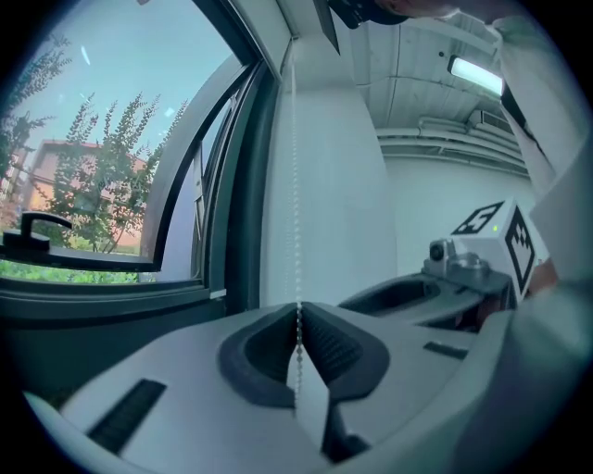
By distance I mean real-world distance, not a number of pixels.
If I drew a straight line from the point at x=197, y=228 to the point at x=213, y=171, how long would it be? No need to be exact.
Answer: About 11 cm apart.
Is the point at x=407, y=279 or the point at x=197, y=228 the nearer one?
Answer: That would be the point at x=407, y=279.
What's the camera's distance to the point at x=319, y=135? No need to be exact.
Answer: It's 25 cm away.
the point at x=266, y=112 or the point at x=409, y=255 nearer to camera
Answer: Looks like the point at x=266, y=112.
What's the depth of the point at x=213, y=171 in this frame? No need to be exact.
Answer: Depth: 21 cm.
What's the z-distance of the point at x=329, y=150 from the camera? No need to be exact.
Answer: Close to 24 cm.
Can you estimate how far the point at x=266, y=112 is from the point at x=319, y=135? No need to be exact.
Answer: Approximately 15 cm.
